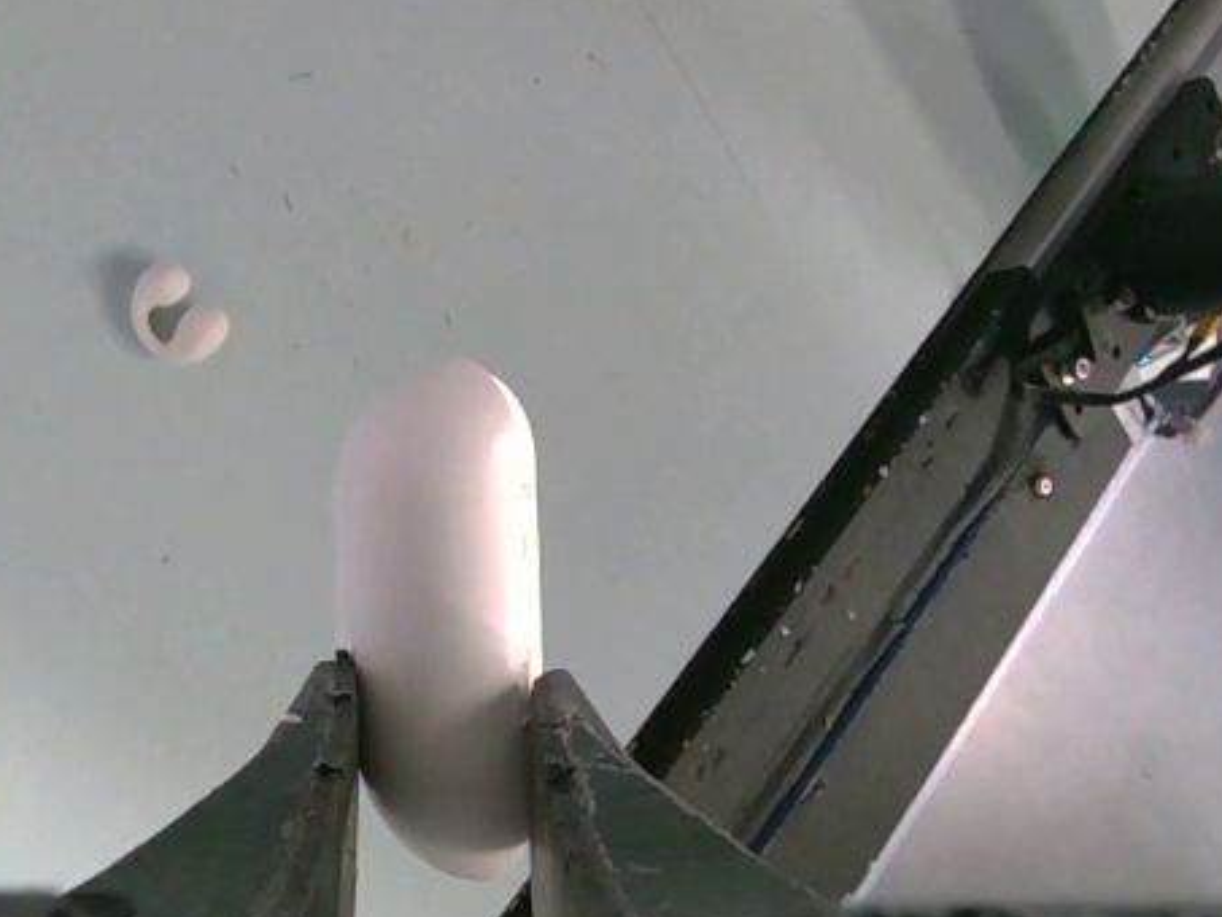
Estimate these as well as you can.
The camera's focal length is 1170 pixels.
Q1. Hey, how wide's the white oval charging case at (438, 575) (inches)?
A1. 1.0

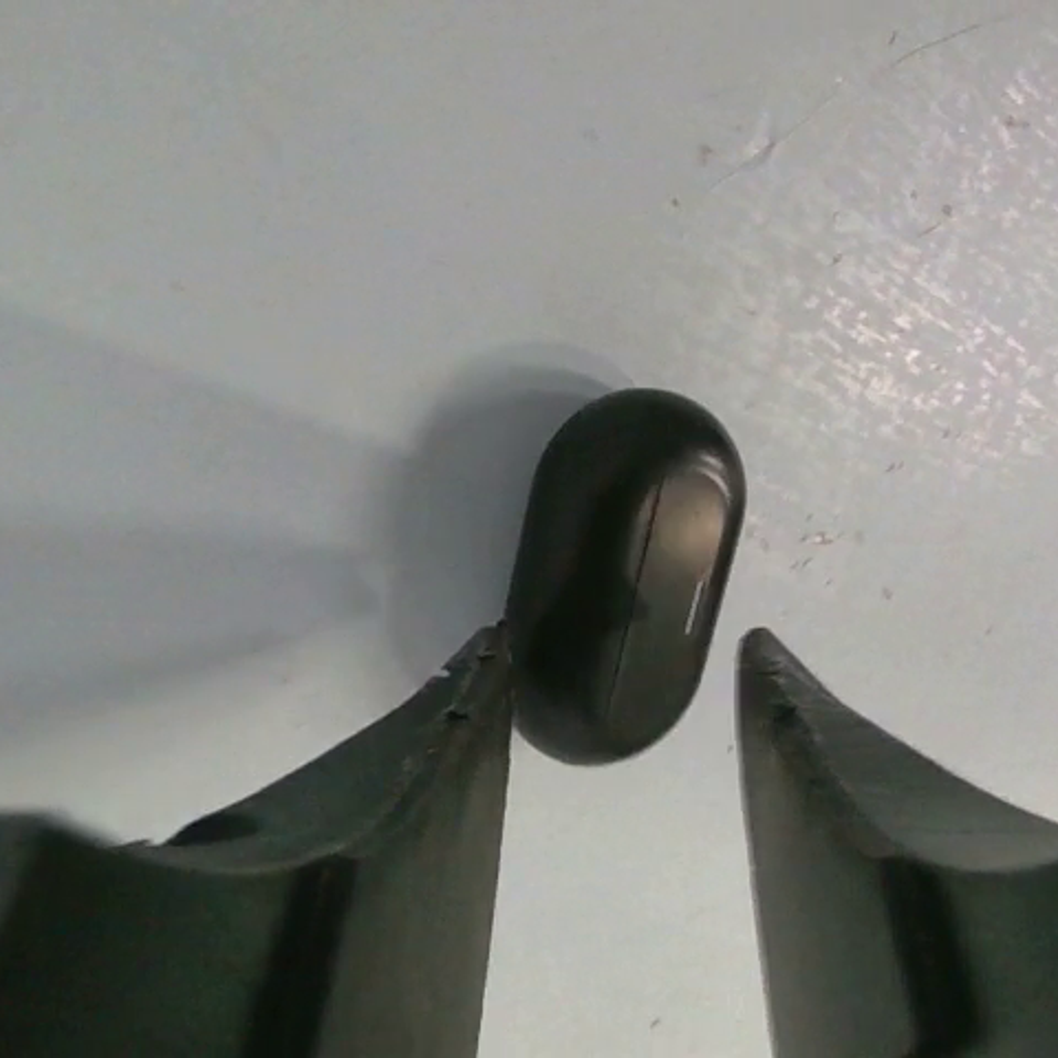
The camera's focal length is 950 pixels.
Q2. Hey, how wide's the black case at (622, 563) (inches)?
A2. 1.4

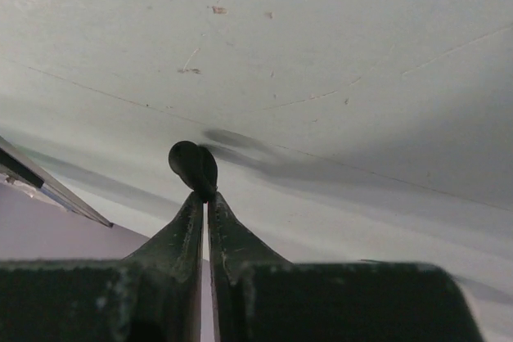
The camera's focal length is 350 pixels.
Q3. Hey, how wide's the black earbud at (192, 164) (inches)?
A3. 1.0

